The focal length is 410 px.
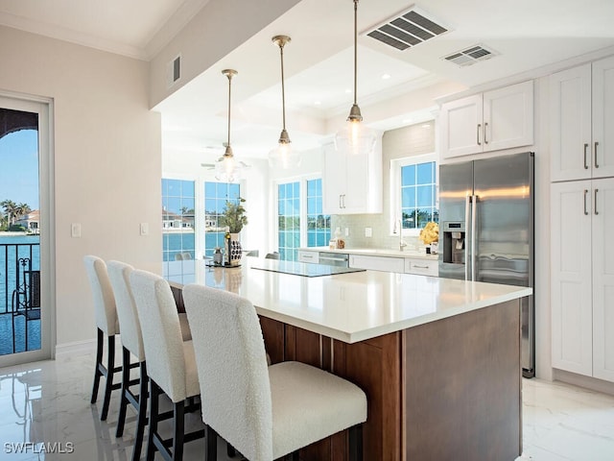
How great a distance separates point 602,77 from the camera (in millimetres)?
2834

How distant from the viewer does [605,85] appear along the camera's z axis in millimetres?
2820

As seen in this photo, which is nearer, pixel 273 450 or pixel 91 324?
pixel 273 450

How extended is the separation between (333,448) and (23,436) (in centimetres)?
180

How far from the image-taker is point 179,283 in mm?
2244

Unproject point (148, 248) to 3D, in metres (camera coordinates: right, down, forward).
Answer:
(-1.67, 0.19, 4.29)

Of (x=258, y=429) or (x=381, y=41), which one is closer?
(x=258, y=429)

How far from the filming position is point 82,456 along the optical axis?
2109mm

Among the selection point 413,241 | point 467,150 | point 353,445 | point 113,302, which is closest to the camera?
point 353,445

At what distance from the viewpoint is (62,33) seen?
3719 millimetres

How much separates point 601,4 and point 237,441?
9.25 ft

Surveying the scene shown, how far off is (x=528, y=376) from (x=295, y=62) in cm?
302

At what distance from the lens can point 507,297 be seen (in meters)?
1.83

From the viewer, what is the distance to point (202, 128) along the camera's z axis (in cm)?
525

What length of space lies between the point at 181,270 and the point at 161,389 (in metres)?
1.13

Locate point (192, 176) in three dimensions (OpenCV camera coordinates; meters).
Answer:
(-2.00, -0.95, 7.11)

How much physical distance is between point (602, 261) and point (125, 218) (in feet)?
13.6

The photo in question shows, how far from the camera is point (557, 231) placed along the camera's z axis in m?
3.09

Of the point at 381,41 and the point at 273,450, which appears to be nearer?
the point at 273,450

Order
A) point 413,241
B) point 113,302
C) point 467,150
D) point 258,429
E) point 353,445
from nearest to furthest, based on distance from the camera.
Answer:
point 258,429 → point 353,445 → point 113,302 → point 467,150 → point 413,241

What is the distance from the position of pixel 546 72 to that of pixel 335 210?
314 cm

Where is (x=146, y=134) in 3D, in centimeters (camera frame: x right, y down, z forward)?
(-170, -101, 430)

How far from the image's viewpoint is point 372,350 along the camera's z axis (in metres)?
1.55
